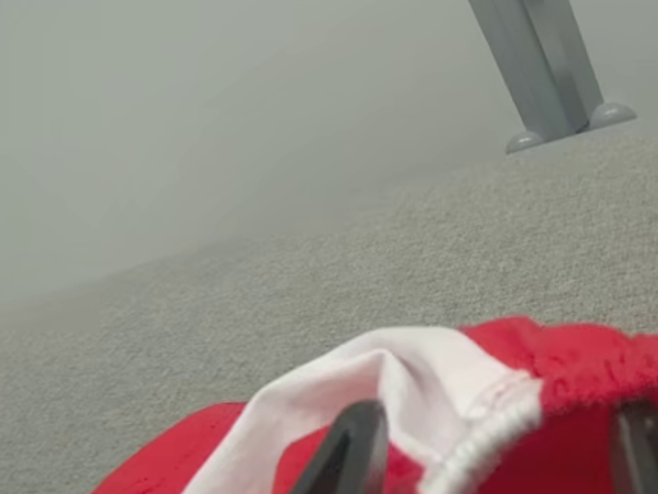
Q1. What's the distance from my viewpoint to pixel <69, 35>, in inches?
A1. 32 inches.

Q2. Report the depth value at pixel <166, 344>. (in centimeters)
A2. 37 centimeters.

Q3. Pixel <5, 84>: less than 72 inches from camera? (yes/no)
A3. Yes.

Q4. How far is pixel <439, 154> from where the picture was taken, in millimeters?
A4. 709 millimeters.

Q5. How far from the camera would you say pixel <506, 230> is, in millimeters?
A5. 289 millimeters.

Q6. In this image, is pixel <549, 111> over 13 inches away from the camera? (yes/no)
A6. Yes.

